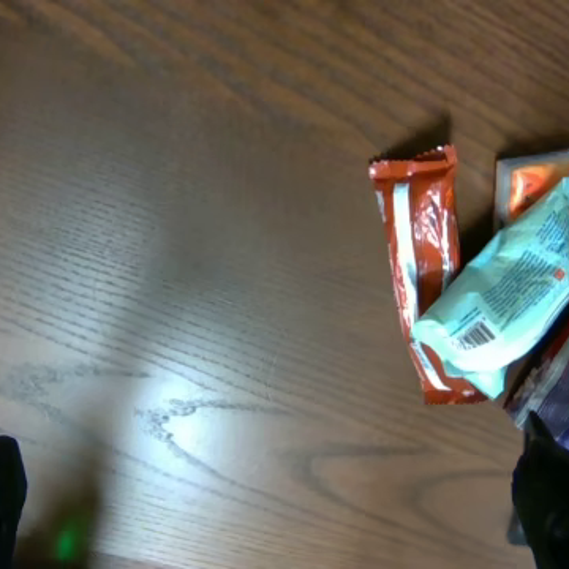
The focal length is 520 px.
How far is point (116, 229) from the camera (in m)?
0.313
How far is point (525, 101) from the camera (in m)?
0.307
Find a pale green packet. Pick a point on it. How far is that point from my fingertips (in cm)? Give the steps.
Where the fingertips would meet: at (262, 467), depth ≈ 9.5 cm
Pale green packet: at (482, 324), depth ≈ 29.0 cm
Forward = object depth - fingertip depth = 29.0 - 9.5 = 19.5 cm
Right of the fingertips ≈ 12.3 cm
Down from the fingertips ≈ -1.1 cm
Total distance = sqrt(forward^2 + right^2 + down^2) = sqrt(19.5^2 + 12.3^2 + (-1.1)^2) = 23.1 cm
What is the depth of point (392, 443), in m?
0.388
